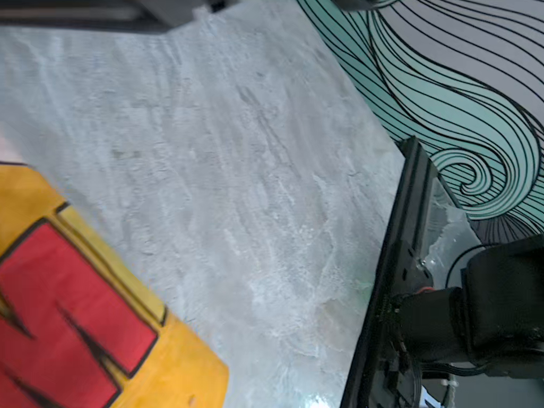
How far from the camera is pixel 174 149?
266 millimetres

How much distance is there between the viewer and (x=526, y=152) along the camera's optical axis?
515 millimetres

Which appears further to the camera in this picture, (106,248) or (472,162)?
(472,162)

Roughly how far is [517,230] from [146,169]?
1.932 ft

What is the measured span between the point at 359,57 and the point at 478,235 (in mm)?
346

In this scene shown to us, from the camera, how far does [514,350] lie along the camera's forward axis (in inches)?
11.06

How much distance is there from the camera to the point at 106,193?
21.9cm

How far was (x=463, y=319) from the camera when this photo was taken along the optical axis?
0.316 meters

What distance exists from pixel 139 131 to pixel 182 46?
0.099 metres

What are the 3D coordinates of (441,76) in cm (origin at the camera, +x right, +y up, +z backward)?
(22.9, 16.1, -50.5)

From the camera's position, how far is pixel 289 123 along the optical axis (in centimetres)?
37.5

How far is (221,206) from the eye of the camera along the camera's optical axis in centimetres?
27.7

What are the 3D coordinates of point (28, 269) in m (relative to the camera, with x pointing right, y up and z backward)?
(-0.105, -0.027, -0.147)

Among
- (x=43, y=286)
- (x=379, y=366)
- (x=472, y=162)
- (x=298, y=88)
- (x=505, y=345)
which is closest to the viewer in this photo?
(x=43, y=286)

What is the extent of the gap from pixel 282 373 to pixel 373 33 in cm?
43.6

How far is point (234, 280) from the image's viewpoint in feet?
0.856

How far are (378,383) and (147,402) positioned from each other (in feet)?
0.735

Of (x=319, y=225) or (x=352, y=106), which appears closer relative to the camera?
(x=319, y=225)

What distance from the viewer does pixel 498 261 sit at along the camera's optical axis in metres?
0.305

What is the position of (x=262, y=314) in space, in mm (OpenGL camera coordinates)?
(-8, -79, -268)

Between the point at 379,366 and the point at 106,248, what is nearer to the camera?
the point at 106,248

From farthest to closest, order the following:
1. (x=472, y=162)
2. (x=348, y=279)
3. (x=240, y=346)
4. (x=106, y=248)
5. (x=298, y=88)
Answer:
(x=472, y=162)
(x=298, y=88)
(x=348, y=279)
(x=240, y=346)
(x=106, y=248)

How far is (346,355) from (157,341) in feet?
0.646
